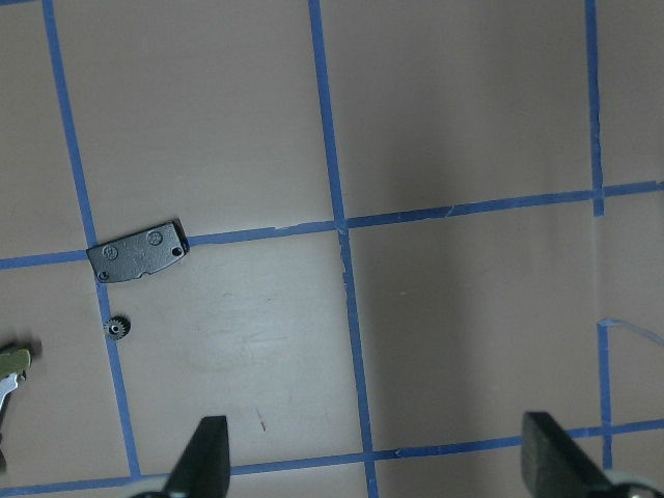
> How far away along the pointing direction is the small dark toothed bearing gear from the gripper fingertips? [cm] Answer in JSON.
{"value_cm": 30.2}
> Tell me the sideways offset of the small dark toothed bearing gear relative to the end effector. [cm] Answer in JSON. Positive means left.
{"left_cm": 22.5}
